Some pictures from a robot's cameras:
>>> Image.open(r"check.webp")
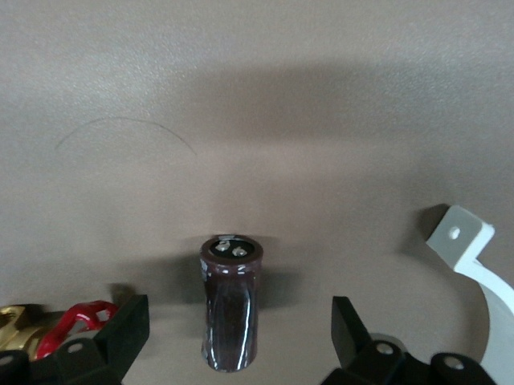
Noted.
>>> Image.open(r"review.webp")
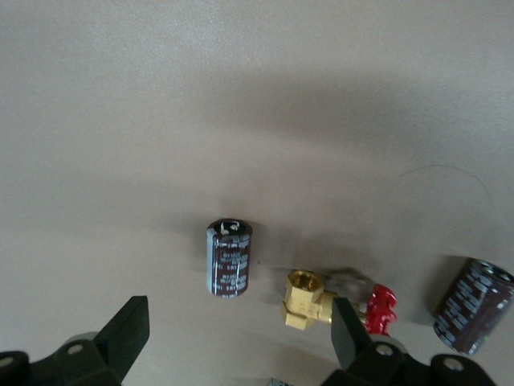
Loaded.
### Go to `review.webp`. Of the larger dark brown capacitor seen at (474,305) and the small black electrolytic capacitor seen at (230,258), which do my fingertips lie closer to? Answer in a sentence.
Considering the larger dark brown capacitor seen at (474,305) and the small black electrolytic capacitor seen at (230,258), the one nearest the gripper tips turns out to be the small black electrolytic capacitor.

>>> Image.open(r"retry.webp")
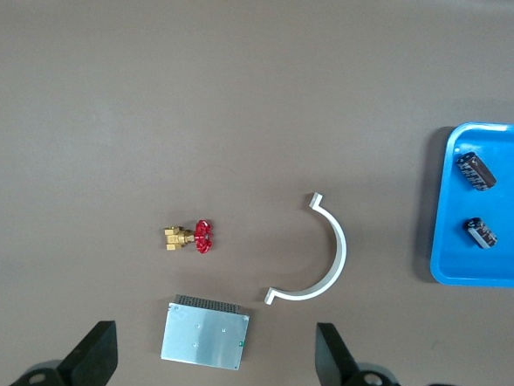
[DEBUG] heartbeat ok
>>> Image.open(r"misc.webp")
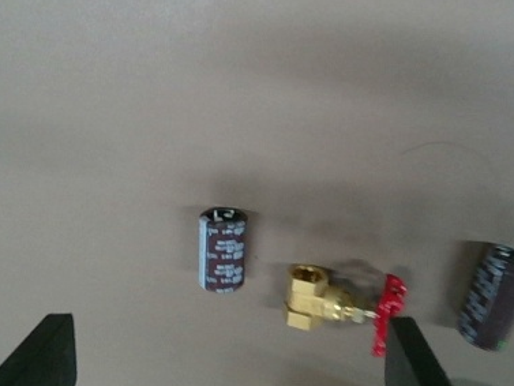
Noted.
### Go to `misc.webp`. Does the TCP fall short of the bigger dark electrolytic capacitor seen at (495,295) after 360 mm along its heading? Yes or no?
No

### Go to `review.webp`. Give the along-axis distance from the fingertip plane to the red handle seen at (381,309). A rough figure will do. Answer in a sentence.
The gripper's remaining advance to be level with the red handle seen at (381,309) is 33 mm.

